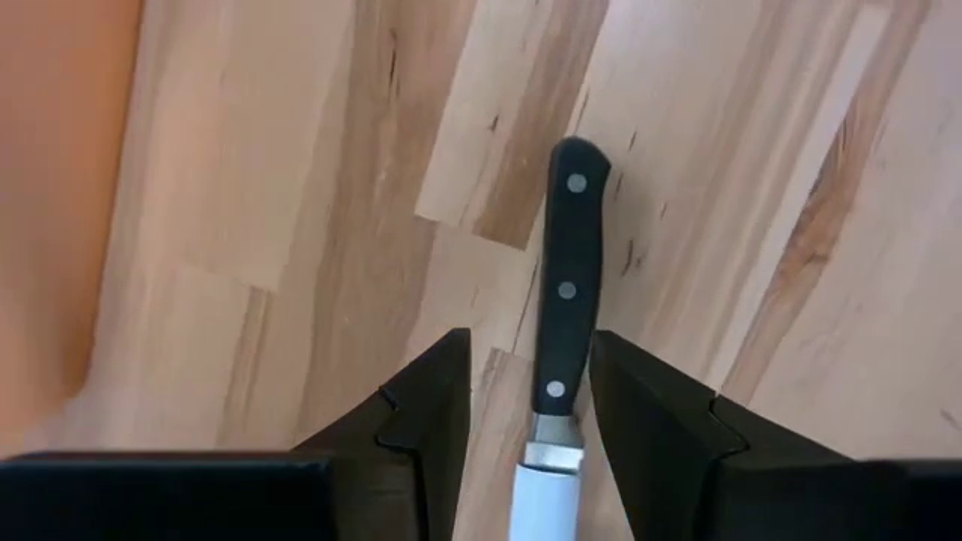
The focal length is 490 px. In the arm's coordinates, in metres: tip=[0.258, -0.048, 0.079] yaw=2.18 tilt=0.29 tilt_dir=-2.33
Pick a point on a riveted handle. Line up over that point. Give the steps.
Riveted handle: at (564, 286)
Where the gripper would land: (523, 311)
Error right in the image ≈ 0.014 m
Error up in the image ≈ 0.011 m
Image right, in the arm's axes = (cos(yaw), sin(yaw)) = (cos(2.18), sin(2.18)) = (-0.572, 0.820)
Image up, in the arm's axes = (-sin(yaw), cos(yaw)) = (-0.820, -0.572)
Move = error right × image right + error up × image up = 0.014 × (-0.572, 0.820) + 0.011 × (-0.820, -0.572) = (-0.017, 0.005) m
Goal = tip + move = (0.258, -0.048) + (-0.017, 0.005) = (0.241, -0.043) m
Distance to move = √((-0.017)² + 0.005²) = 0.018 m
Lined up already (within 0.02 m)? 0.018 < 0.02, so yes
